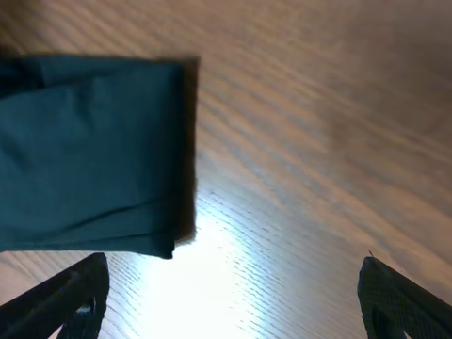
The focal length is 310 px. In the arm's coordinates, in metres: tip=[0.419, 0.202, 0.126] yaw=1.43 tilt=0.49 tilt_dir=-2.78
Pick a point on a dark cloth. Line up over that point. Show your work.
Dark cloth: at (60, 136)
Where the gripper would land: (280, 215)
Offset right in the image ≈ -0.157 m
Offset up in the image ≈ 0.056 m
Image right, in the arm's axes = (cos(yaw), sin(yaw)) = (cos(1.43), sin(1.43)) = (0.140, 0.990)
Image up, in the arm's axes = (-sin(yaw), cos(yaw)) = (-0.990, 0.140)
Move = offset right · image right + offset up · image up = -0.157 · (0.140, 0.990) + 0.056 · (-0.990, 0.140) = (-0.077, -0.148) m
Goal = tip + move = (0.419, 0.202) + (-0.077, -0.148) = (0.342, 0.054) m
Length of the move = √((-0.077)² + (-0.148)²) = 0.167 m
Lined up before moving (within 0.02 m)? 0.167 ≥ 0.02, so no
